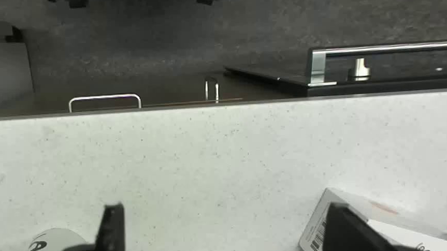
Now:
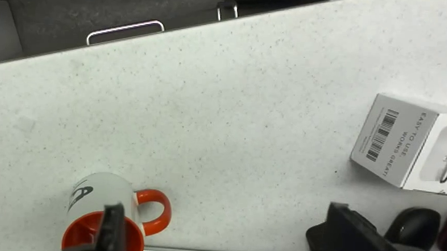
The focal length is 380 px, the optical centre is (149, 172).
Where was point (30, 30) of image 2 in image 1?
[43, 72]
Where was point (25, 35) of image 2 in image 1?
[37, 76]
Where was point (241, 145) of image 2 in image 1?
[194, 219]
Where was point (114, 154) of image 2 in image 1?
[74, 213]
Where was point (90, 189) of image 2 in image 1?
[44, 244]
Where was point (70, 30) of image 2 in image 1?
[80, 76]
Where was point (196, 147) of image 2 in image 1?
[151, 216]
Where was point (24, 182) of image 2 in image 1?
out of view
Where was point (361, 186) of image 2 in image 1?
out of view
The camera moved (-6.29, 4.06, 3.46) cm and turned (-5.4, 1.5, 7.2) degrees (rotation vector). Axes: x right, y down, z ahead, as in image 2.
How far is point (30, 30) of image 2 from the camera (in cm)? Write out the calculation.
In image 1: (43, 72)
Lens distortion: small
With the camera's turn undone = (43, 72) rotated by (5.4, -1.5, -7.2) degrees = (15, 47)
Parallax in y = 47 - 30 = 17 px
Pixels from centre = 47 - 172 = -125 px
Depth = (focal length · move down - pixels from centre · move ahead) / parallax = (380 · 4.06 - (-125) · 3.46) / 17 = (1542.8 - (-432.5)) / 17 = 1975.3 / 17 = 116.2 cm
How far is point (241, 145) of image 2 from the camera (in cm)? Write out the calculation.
In image 1: (194, 219)
Lens distortion: small
With the camera's turn undone = (194, 219) rotated by (5.4, -1.5, -7.2) degrees = (187, 178)
Parallax in x = 187 - 241 = -54 px
Pixels from centre = 187 - 149 = 38 px
Depth = (focal length · move right - pixels from centre · move ahead) / parallax = (380 · (-6.29) - 38 · 3.46) / (-54) = (-2390.2 - 131.48) / (-54) = -2521.68 / (-54) = 46.7 cm
